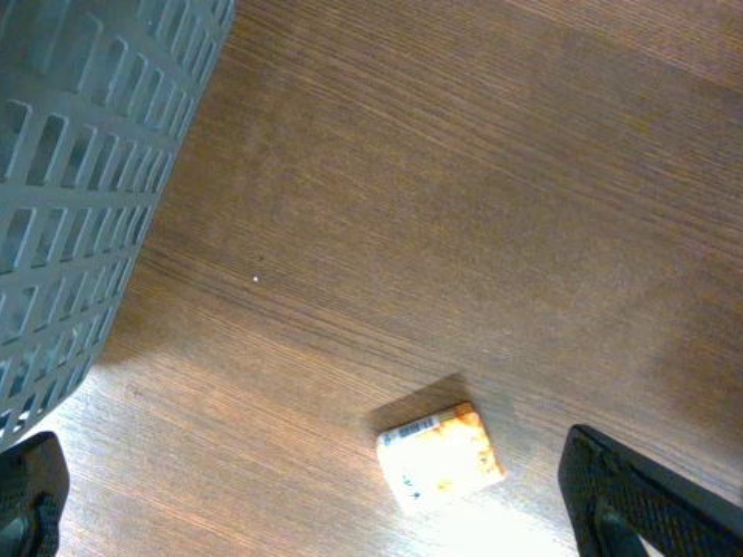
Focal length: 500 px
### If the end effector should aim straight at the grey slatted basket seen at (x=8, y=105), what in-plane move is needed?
That's 3.7 inches to the left and 2.1 inches up.

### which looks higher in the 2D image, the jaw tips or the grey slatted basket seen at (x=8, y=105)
In the 2D image, the grey slatted basket seen at (x=8, y=105) appears higher than the jaw tips.

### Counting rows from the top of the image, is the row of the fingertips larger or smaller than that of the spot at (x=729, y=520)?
The row number is smaller for the fingertips.

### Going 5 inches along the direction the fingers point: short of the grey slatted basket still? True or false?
False

